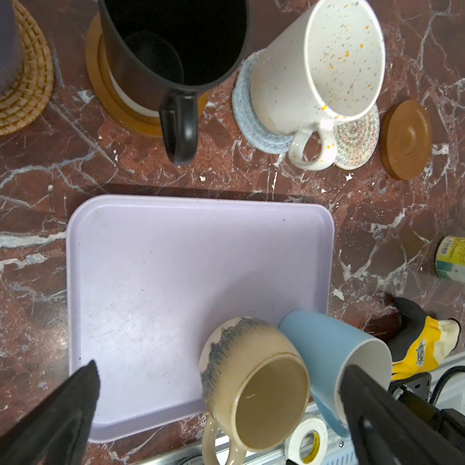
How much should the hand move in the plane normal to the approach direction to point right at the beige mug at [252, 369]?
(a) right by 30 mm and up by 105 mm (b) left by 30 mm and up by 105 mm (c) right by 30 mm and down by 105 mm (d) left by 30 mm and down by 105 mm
(c) right by 30 mm and down by 105 mm
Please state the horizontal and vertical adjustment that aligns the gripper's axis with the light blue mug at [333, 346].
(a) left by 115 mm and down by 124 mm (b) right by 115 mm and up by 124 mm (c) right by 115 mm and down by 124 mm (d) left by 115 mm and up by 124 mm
(c) right by 115 mm and down by 124 mm
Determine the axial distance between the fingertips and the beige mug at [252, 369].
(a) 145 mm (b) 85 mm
(b) 85 mm
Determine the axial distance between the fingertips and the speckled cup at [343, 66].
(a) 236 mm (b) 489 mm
(a) 236 mm
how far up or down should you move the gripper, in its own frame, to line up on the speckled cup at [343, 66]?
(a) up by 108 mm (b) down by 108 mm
(a) up by 108 mm
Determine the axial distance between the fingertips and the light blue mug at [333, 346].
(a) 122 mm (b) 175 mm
(a) 122 mm
